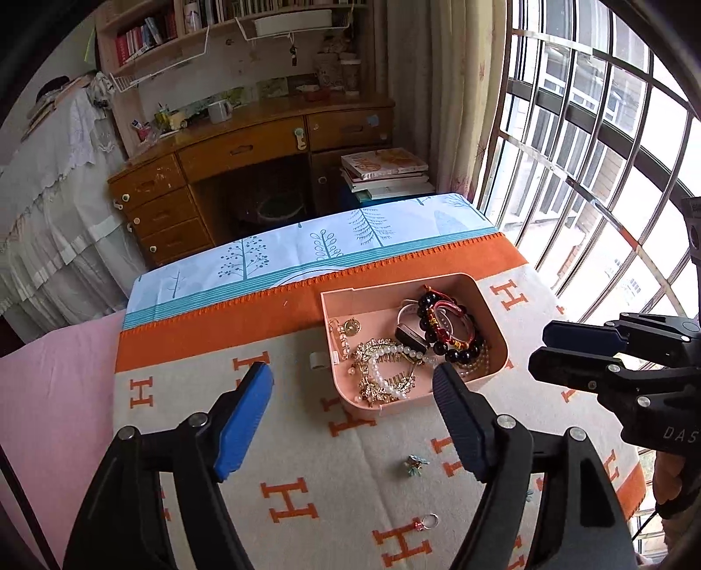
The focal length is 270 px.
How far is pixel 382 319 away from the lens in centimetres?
31.8

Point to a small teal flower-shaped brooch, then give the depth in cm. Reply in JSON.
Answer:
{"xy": [414, 464], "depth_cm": 20.9}

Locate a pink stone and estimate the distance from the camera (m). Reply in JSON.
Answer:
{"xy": [427, 521], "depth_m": 0.179}

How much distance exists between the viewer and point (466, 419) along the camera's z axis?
7.9 centimetres

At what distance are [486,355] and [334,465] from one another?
19.9 centimetres

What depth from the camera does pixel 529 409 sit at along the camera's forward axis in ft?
0.769

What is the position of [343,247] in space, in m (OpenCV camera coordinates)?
(-0.009, -0.076, 0.404)

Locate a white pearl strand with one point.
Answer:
(394, 364)

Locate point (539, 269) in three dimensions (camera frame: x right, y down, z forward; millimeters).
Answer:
(620, -90, 719)

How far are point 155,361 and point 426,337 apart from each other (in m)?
0.348

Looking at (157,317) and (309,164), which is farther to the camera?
(309,164)

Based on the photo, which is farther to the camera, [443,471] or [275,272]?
[275,272]

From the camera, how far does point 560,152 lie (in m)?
0.489

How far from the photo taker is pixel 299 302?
1.120 feet

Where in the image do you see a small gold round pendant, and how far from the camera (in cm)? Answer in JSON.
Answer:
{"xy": [351, 325], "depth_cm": 31.1}

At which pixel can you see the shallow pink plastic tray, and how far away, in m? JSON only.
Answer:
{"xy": [488, 318], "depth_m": 0.267}

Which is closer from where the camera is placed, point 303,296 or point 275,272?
point 303,296

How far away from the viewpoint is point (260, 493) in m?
0.203

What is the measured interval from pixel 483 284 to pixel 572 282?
51.9cm

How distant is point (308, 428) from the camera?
0.246 metres

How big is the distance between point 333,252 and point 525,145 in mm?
710

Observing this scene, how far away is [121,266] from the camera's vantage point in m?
0.897
